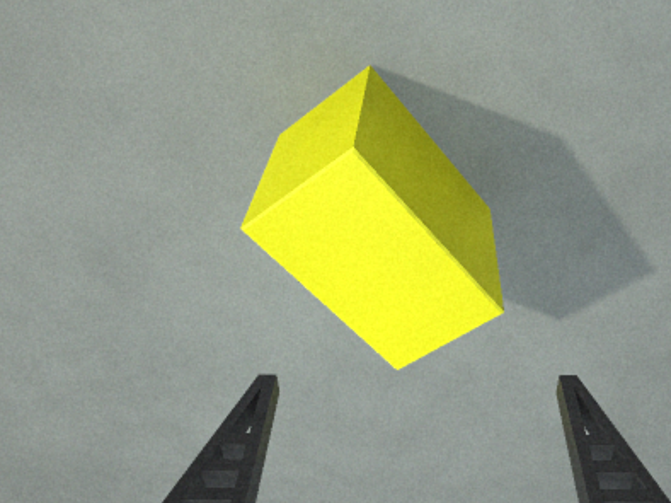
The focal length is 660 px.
How far is the block at x=378, y=224 from where the picture was taken? (in cm) Digits only. -> 22.5
For the spot at pixel x=397, y=263 and the spot at pixel x=208, y=173, whose distance to the camera is larger? -> spot at pixel x=208, y=173
is the spot at pixel x=142, y=277 further away than 60 cm from cam
True or false? -> false
distance camera the spot at pixel x=489, y=459
(in cm) Digits only. -> 41.1
